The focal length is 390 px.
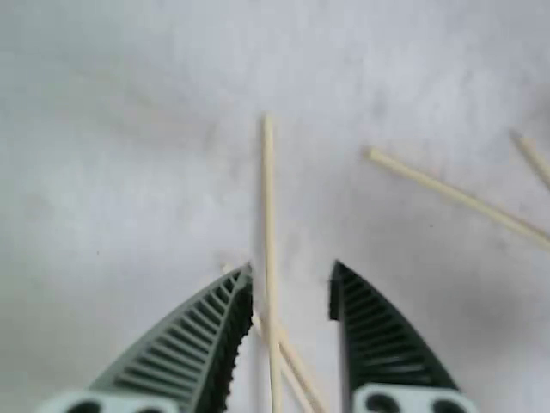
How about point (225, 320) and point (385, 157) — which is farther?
point (385, 157)

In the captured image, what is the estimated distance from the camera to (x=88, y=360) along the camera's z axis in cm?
20.8

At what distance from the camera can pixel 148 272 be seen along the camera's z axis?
0.187m

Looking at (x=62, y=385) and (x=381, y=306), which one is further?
(x=62, y=385)

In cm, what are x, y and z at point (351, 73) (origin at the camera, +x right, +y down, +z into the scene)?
(3.4, -5.1, 15.6)

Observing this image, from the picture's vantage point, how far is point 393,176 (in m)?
0.170

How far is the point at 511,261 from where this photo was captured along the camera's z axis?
0.181 meters

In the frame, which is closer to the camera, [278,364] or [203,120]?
[203,120]

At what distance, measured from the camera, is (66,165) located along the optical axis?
169 millimetres

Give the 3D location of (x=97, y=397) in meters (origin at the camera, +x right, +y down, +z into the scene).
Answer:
(-0.033, 0.039, 0.077)

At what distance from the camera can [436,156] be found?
0.167 m

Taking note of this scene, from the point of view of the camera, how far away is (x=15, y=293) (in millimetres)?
191

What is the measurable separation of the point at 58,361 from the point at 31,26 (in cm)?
16.4

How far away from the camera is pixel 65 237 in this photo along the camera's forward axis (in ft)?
0.592

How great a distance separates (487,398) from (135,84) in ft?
0.791

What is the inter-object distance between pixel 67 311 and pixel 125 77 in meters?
0.119

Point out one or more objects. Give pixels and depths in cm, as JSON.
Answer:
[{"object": "crossing sticks", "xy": [296, 379], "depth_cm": 21.2}, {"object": "tabletop", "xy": [103, 129], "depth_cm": 16.3}]

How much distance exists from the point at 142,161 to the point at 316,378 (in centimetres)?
14.4
